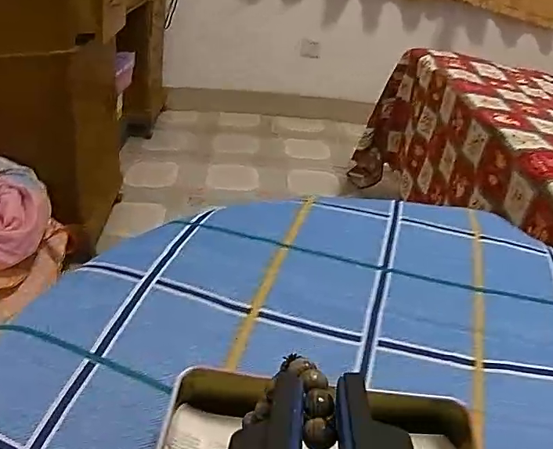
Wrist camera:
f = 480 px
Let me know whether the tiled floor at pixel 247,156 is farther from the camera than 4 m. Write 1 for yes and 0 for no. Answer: 0
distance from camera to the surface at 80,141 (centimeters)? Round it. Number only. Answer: 111
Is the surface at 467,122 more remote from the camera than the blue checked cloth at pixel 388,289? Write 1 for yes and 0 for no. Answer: 1
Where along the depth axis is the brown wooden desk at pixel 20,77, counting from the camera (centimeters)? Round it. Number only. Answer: 98
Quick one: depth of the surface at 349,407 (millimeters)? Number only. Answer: 99
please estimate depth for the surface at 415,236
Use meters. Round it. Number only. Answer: 0.41
